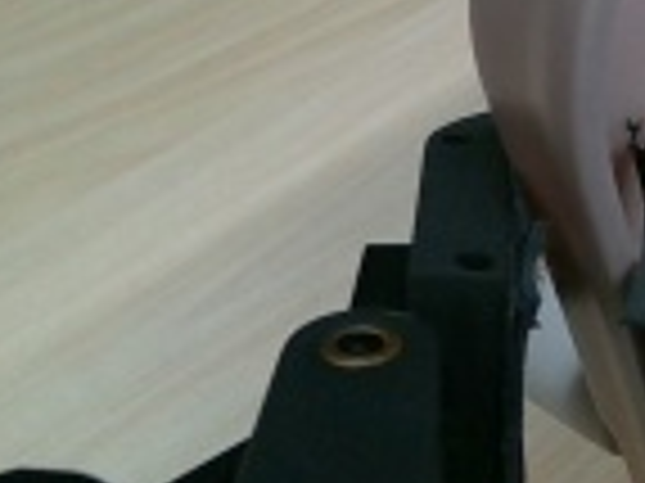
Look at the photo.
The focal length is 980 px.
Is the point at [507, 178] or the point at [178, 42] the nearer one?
The point at [507, 178] is closer.
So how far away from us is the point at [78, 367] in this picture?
Depth: 335 mm.
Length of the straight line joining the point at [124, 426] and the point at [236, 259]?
approx 62 mm
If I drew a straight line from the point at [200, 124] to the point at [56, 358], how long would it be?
About 93 mm.
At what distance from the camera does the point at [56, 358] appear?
Roughly 337 mm.
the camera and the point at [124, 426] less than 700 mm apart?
yes
